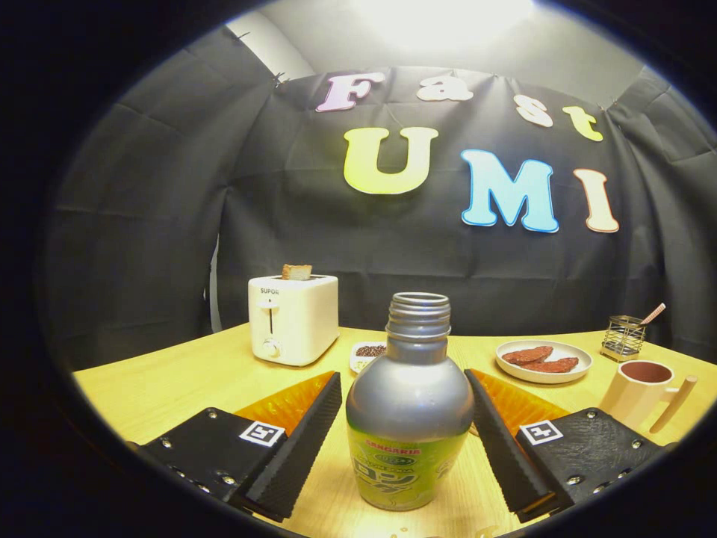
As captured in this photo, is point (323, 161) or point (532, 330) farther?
point (323, 161)

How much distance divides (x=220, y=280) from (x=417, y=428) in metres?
0.915

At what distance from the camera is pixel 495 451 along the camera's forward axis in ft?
0.198

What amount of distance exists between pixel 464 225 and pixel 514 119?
0.591m

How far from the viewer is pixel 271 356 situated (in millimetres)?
376

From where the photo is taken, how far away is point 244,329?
0.587 meters

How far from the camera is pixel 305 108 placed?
80.4 centimetres

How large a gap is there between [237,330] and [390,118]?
2.998ft

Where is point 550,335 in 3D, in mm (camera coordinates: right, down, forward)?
(520, 212, 497)

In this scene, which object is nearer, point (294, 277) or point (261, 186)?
point (294, 277)

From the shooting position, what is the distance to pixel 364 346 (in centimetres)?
46.7

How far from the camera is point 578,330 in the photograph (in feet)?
1.753

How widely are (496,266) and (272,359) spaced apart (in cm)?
61.7

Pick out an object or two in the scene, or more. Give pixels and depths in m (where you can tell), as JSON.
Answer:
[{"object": "bench", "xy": [166, 384]}, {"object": "bottle", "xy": [408, 407], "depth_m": 0.085}, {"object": "toaster", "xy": [293, 317], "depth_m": 0.373}]

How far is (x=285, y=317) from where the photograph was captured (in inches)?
14.68

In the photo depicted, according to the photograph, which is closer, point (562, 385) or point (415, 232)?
point (562, 385)

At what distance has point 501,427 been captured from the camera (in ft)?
0.214

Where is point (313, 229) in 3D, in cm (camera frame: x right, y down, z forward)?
(-14.2, -14.0, 74.1)
